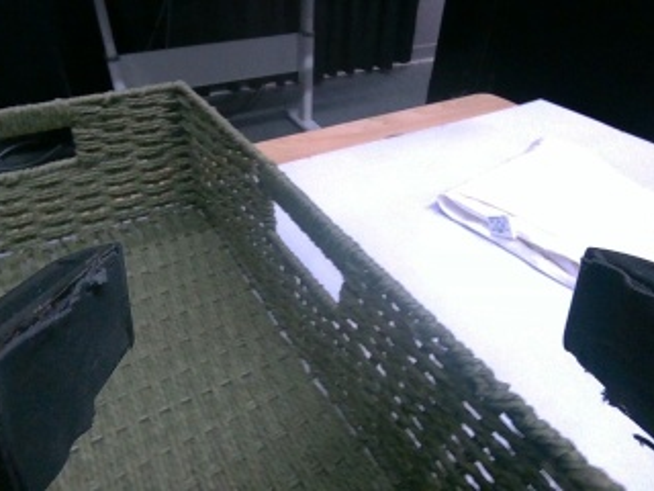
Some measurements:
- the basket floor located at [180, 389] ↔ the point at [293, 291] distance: 9 cm
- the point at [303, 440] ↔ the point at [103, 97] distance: 27 cm
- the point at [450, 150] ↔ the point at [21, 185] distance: 43 cm
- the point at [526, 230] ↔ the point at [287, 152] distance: 30 cm
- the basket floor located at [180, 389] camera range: 26 cm
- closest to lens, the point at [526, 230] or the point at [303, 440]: the point at [303, 440]
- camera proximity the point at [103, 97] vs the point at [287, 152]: the point at [103, 97]
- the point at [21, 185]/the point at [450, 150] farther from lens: the point at [450, 150]
